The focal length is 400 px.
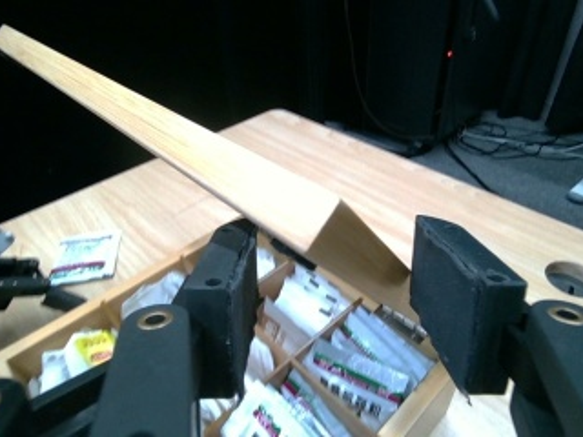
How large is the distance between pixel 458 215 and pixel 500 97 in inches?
73.70

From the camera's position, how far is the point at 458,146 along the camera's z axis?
1.851 m

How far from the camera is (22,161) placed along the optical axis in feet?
3.146

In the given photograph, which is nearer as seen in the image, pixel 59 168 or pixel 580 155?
pixel 59 168

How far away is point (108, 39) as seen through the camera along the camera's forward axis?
97.9cm

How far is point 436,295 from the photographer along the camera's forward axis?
86 millimetres

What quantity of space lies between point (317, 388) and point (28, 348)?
0.202 meters

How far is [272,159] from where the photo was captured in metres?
0.604

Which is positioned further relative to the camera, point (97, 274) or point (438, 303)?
point (97, 274)

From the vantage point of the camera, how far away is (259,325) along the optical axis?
0.301 metres

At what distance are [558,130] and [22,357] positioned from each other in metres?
2.214

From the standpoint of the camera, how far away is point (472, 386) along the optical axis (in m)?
0.075

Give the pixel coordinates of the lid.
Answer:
(190,155)

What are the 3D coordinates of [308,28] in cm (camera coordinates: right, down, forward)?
(6.4, -68.6, 142.0)

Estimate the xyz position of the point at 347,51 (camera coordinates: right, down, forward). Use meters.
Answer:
(0.233, -0.695, 1.641)

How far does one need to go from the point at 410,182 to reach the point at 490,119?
179.7 centimetres

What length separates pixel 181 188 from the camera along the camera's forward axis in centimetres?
54.8
